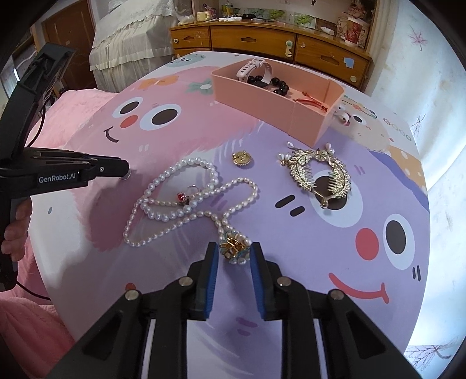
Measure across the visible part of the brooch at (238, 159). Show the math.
Real span ≈ 2.0 cm
Edges: (232, 162), (250, 155)
Apparent span = √((250 − 232)² + (162 − 155)²) = 19 px
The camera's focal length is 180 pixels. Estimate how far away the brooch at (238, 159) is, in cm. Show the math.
Distance from the camera = focal length × real span ÷ apparent span = 180 × 2.0 ÷ 19 = 18.9 cm
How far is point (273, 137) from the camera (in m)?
0.201
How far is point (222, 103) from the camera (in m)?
0.239
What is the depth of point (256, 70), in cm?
26.3
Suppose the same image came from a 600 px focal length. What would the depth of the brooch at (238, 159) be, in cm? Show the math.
Distance from the camera = focal length × real span ÷ apparent span = 600 × 2.0 ÷ 19 = 63.2 cm
